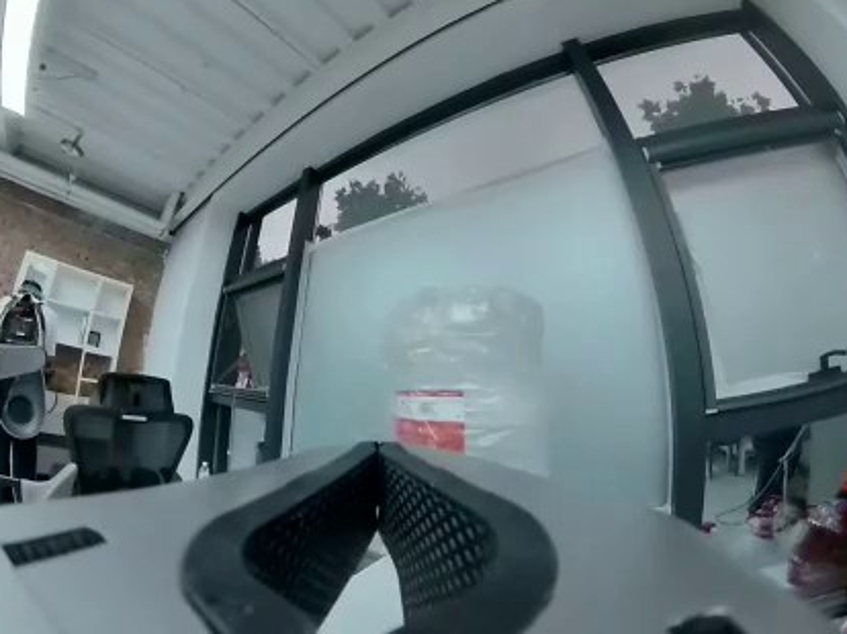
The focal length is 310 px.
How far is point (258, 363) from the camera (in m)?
1.95
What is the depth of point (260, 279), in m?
1.96
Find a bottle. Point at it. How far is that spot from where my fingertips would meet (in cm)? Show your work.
Where the fingertips would meet: pixel (366, 440), depth ≈ 10.7 cm
Bottle: pixel (465, 367), depth ≈ 40.8 cm
Forward = object depth - fingertip depth = 40.8 - 10.7 = 30.1 cm
Right of the fingertips ≈ 11.7 cm
Down from the fingertips ≈ 4.6 cm
Total distance = √(forward² + right² + down²) = √(30.1² + 11.7² + 4.6²) = 32.6 cm
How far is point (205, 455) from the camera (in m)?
1.93
